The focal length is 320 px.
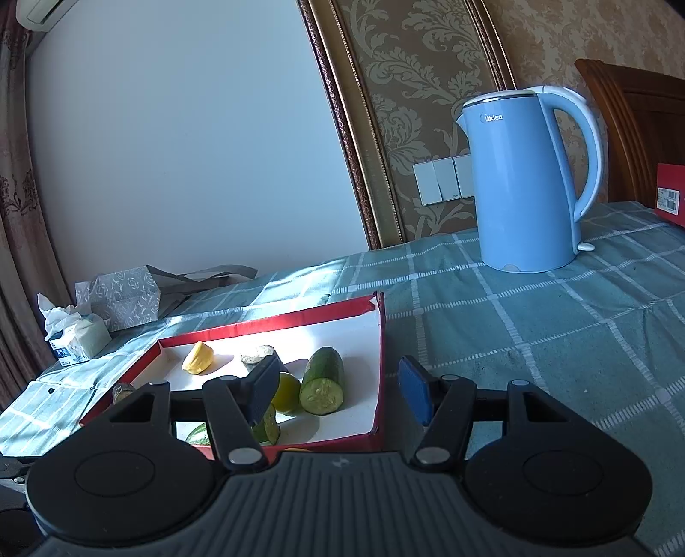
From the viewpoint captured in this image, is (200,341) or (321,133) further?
(321,133)

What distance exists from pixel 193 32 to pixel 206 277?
0.700 metres

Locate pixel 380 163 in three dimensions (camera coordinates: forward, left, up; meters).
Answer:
(0.628, -0.085, 0.252)

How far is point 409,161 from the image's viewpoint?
0.626m

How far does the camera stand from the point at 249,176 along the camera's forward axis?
29.53 inches

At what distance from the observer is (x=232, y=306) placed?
1.817ft

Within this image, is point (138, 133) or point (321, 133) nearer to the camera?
point (321, 133)

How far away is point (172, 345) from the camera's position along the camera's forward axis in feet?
1.310

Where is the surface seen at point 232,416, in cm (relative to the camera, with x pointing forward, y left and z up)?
(7.1, 2.6, -3.2)

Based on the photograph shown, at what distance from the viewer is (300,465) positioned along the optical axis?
5.4 cm

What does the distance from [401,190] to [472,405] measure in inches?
24.66

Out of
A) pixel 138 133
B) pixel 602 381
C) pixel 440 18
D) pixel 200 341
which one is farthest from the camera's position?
pixel 138 133

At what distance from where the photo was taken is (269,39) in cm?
60.9

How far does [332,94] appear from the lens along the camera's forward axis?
0.581m

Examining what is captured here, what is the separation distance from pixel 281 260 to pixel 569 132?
806mm

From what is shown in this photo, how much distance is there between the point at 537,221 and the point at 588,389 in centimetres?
23.7

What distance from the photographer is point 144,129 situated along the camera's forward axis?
0.743 metres
